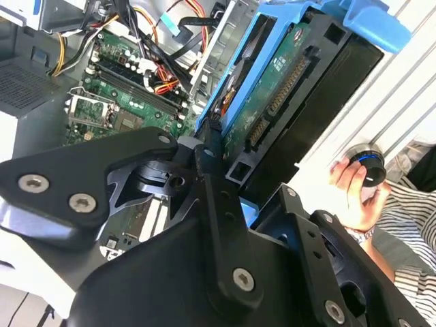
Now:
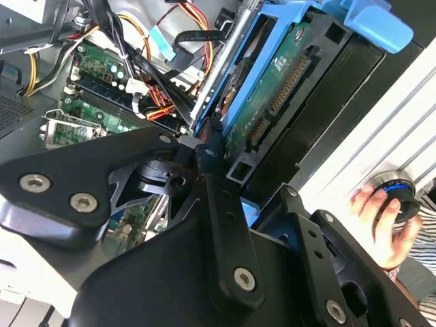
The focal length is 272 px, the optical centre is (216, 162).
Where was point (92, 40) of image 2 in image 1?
[110, 29]
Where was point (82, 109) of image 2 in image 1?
[99, 88]
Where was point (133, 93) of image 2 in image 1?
[144, 71]
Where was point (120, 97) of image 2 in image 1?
[132, 77]
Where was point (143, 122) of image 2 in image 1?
[150, 99]
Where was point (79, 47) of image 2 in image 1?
[99, 34]
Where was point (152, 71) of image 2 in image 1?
[159, 52]
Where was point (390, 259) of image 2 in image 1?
[362, 222]
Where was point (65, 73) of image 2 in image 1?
[86, 57]
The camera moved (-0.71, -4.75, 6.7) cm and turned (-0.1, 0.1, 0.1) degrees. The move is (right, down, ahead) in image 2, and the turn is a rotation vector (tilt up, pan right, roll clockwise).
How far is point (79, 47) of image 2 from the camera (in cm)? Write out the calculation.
In image 1: (99, 34)
Lens distortion: small
With the camera's turn undone = (99, 34) rotated by (0.1, -0.1, -0.1) degrees = (98, 34)
Shift in x = 98 - 79 = 19 px
Pixels from centre = 98 - 216 = -118 px
Depth = (focal length × move right - pixels from centre × move ahead) / shift = (272 × (-0.71) - (-118) × 6.7) / 19 = (-193.12 - (-790.6)) / 19 = 597.48 / 19 = 31.4 cm
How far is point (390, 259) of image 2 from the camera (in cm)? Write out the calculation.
In image 1: (362, 222)
Lens distortion: small
With the camera's turn undone = (362, 222) rotated by (0.1, -0.1, -0.1) degrees = (361, 221)
Shift in y = 221 - 259 = -38 px
Pixels from centre = 221 - 162 = 59 px
Depth = (focal length × move down - pixels from centre × move ahead) / shift = (272 × (-4.75) - 59 × 6.7) / (-38) = (-1292 - 395.3) / (-38) = -1687.3 / (-38) = 44.4 cm
